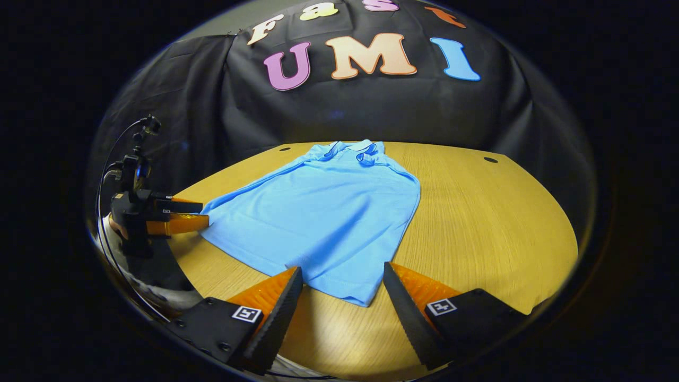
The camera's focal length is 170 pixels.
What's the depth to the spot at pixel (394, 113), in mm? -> 611 mm
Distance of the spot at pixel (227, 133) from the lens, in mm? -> 868 mm
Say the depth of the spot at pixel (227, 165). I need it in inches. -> 38.3 in
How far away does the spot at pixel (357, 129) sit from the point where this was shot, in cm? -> 71.2 cm
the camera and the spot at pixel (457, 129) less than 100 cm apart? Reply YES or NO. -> YES
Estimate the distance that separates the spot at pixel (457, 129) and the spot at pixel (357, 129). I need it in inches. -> 17.8 in
